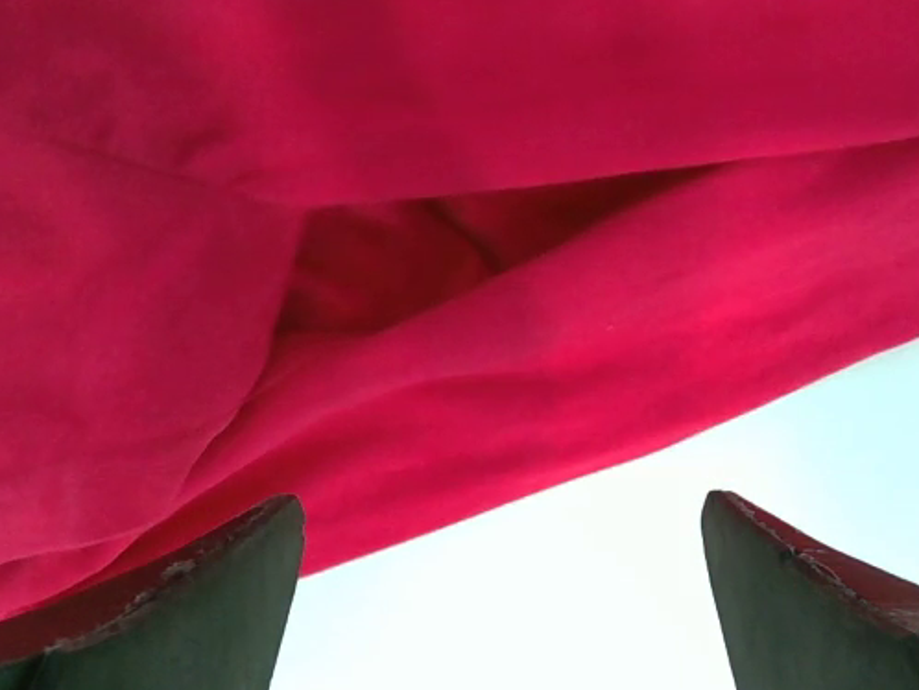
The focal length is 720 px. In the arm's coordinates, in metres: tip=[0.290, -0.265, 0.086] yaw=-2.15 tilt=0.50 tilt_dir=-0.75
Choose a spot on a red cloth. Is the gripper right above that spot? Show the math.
Red cloth: pixel (257, 238)
Spot straight below the gripper: (481, 400)
Error right in the picture ≈ -0.052 m
Error up in the picture ≈ 0.050 m
Picture right, in the arm's axes = (cos(yaw), sin(yaw)) = (cos(-2.15), sin(-2.15)) = (-0.547, -0.837)
Picture up, in the arm's axes = (-sin(yaw), cos(yaw)) = (0.837, -0.547)
Move = error right · picture right + error up · picture up = -0.052 · (-0.547, -0.837) + 0.050 · (0.837, -0.547) = (0.070, 0.016) m
New position = tip + move = (0.290, -0.265) + (0.070, 0.016) = (0.360, -0.249) m
Length of the move = √(0.070² + 0.016²) = 0.072 m
Lined up (within 0.02 m)? 0.072 ≥ 0.02, so no
